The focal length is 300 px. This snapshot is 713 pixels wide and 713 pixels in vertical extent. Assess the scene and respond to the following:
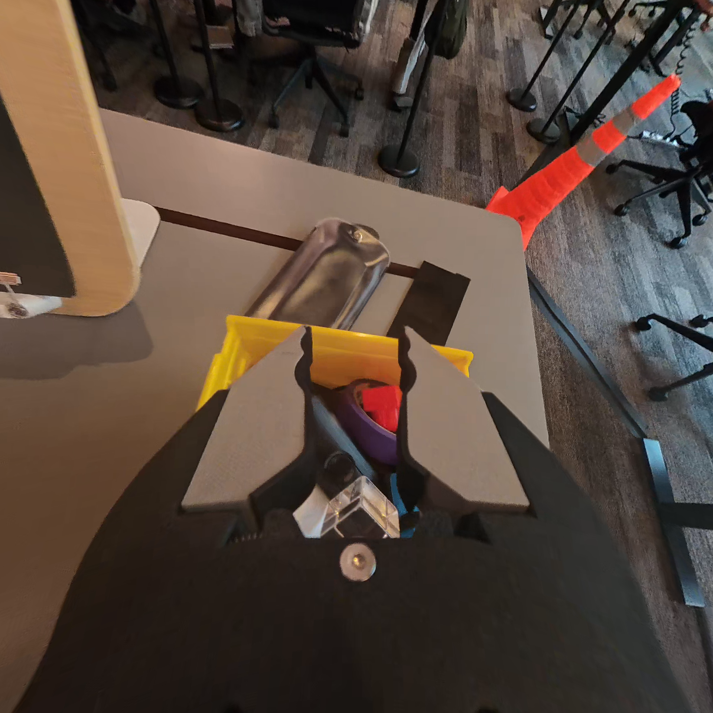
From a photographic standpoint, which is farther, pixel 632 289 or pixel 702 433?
pixel 632 289

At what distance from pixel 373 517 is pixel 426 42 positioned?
88.34 inches

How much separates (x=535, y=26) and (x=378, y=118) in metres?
2.526

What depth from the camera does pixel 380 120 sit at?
1.822 metres

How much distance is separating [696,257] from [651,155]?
3.244 ft

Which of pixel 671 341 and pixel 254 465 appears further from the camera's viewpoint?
pixel 671 341

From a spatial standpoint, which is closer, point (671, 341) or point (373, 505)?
point (373, 505)

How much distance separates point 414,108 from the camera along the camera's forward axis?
145.8cm

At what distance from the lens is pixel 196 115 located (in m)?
1.521

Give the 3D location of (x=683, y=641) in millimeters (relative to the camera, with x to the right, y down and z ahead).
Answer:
(1101, 958, 1006)

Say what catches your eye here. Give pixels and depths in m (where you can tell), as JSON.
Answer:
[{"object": "clear plastic block", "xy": [355, 509]}, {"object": "red block", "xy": [382, 405], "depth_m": 0.270}, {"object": "purple tape roll", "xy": [370, 428], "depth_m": 0.243}, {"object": "orange cone", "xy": [571, 166], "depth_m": 1.263}, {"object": "shiny metal tray", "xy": [324, 277], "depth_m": 0.378}, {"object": "yellow bin", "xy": [347, 355], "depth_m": 0.275}]

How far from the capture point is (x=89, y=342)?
0.310 m

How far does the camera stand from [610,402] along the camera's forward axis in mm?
1321

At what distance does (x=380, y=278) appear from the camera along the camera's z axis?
15.59 inches

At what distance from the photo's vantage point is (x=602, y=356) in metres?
1.414

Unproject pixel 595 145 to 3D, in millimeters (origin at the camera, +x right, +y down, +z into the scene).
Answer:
(948, -838, 1185)

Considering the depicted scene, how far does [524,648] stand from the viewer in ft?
0.134

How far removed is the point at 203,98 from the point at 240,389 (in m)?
2.183
